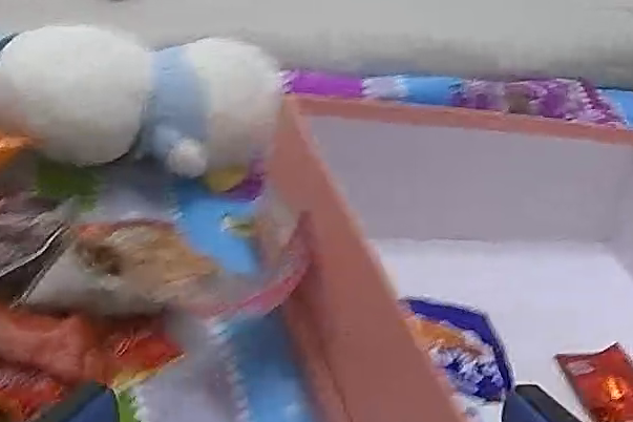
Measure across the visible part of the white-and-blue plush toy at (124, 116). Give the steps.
Physical size ≈ 8.9 cm
Opposite edges: (118, 158), (136, 40)
Size in the image = √((136 − 118)² + (158 − 40)²) = 119 px
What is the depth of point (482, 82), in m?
0.79
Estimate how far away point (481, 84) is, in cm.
78.4
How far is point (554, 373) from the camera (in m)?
0.52
